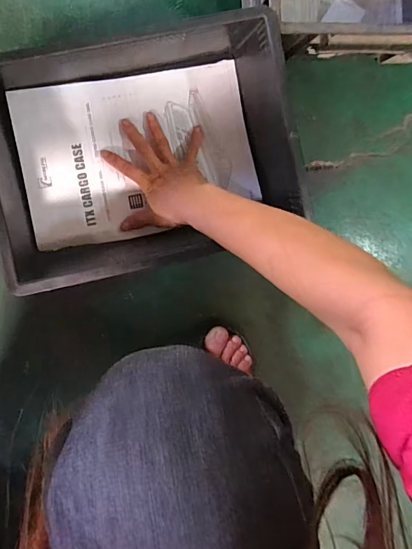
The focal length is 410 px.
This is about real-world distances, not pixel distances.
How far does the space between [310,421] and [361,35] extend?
468mm

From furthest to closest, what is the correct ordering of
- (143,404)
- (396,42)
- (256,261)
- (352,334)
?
(396,42) > (256,261) > (352,334) > (143,404)

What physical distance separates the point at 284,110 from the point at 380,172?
0.223m

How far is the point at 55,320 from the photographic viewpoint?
53.2 centimetres

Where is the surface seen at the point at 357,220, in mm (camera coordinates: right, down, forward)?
(206, -81, 600)

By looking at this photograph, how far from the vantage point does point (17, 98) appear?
17.34 inches

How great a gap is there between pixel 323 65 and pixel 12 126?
1.375 feet

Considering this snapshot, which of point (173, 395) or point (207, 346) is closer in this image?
point (173, 395)

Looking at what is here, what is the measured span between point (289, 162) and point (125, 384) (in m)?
0.329

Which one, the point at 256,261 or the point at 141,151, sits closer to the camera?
the point at 256,261

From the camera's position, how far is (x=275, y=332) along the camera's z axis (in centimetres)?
59.8

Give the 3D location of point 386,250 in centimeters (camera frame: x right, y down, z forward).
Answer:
(24.4, -4.1, 61.2)

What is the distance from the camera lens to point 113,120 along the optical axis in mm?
495

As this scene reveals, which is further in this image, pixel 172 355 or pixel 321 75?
pixel 321 75

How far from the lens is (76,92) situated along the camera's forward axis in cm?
46.7

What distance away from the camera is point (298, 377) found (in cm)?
59.2

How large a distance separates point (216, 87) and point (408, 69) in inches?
10.54

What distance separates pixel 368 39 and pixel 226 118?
0.592 feet

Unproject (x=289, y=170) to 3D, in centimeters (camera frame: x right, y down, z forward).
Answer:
(9.1, -11.9, 45.9)

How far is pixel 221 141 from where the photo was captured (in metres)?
0.530

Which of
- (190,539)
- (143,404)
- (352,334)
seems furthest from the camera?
(352,334)

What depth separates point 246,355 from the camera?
565 millimetres

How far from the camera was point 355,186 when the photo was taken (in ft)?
1.949
